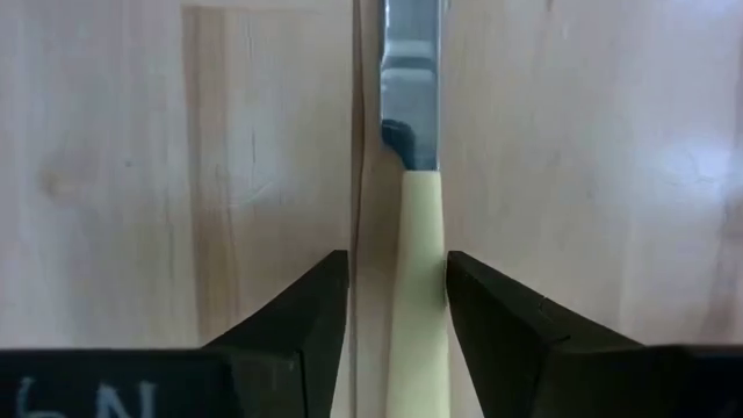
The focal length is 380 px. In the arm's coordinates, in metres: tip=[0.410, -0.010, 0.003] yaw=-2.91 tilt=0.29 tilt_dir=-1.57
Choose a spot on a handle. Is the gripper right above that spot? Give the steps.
Handle: at (423, 267)
Going straight down, the gripper lands at: (405, 271)
Error right in the image ≈ 0.006 m
Error up in the image ≈ 0.002 m
Image right, in the arm's axes = (cos(yaw), sin(yaw)) = (cos(-2.91), sin(-2.91)) = (-0.973, -0.230)
Image up, in the arm's axes = (-sin(yaw), cos(yaw)) = (0.230, -0.973)
Move = error right × image right + error up × image up = 0.006 × (-0.973, -0.230) + 0.002 × (0.230, -0.973) = (-0.005, -0.003) m
New position = tip + move = (0.410, -0.010) + (-0.005, -0.003) = (0.405, -0.013) m
Distance to move = √((-0.005)² + (-0.003)²) = 0.006 m
Lined up (within 0.02 m)? 0.006 < 0.02, so yes
